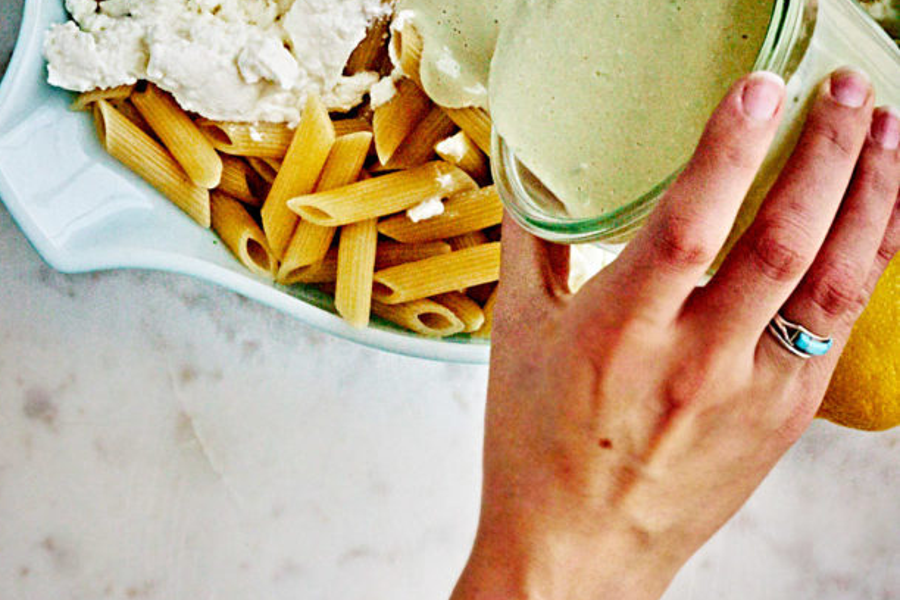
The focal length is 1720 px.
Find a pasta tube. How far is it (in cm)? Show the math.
Pixel: (381, 194)
Endpoints: (293, 211), (469, 177)
Apparent size = √((469 - 293)² + (211 - 177)²) = 179 px
True size ≈ 4.8 cm
Distance from the camera = focal length · true size / apparent size = 1720 · 4.8 / 179 = 46.1 cm
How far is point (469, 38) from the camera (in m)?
0.45
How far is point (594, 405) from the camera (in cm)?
36.0
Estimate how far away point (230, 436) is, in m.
0.52
